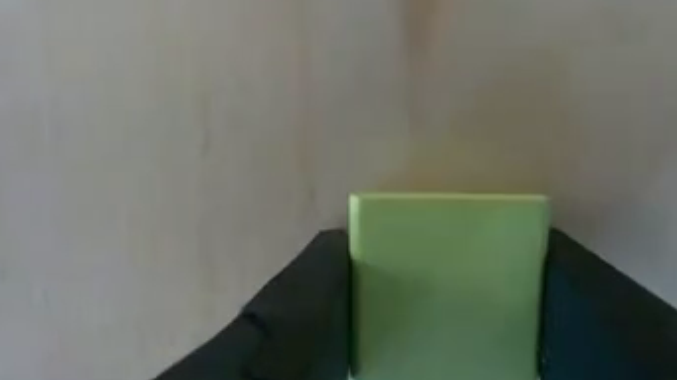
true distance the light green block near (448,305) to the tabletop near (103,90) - 6.3 cm
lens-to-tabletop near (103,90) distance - 10.4 cm
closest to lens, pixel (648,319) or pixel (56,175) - Pixel (648,319)
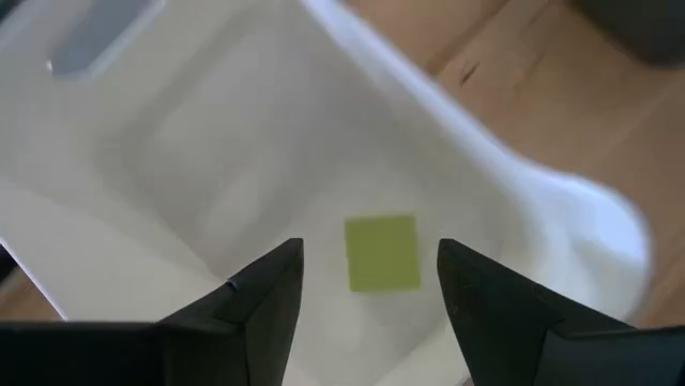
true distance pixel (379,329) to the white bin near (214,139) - 12.9 cm
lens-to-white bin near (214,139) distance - 18.3 cm
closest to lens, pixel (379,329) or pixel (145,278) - Pixel (145,278)
